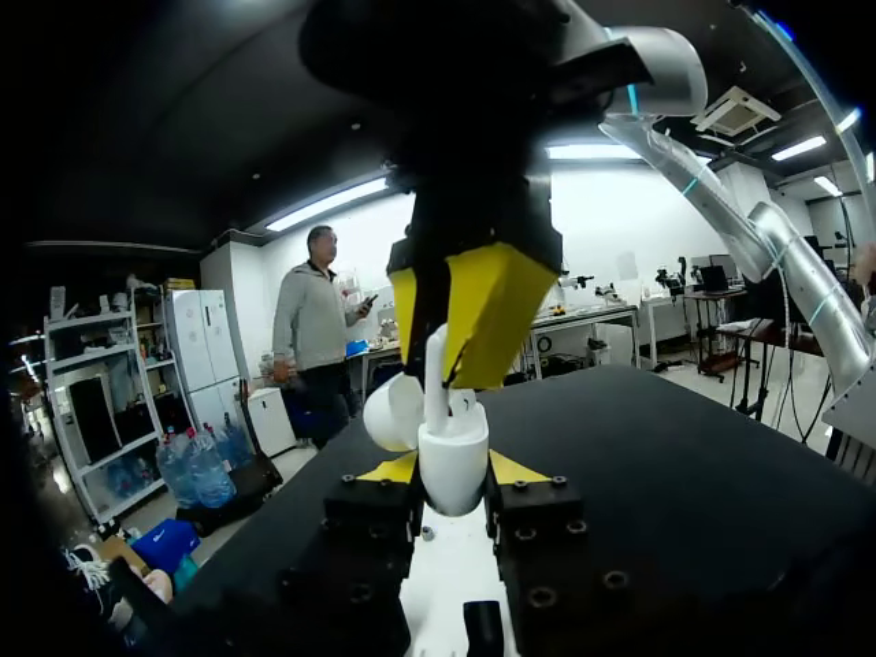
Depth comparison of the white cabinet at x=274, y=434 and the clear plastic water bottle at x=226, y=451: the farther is the white cabinet.
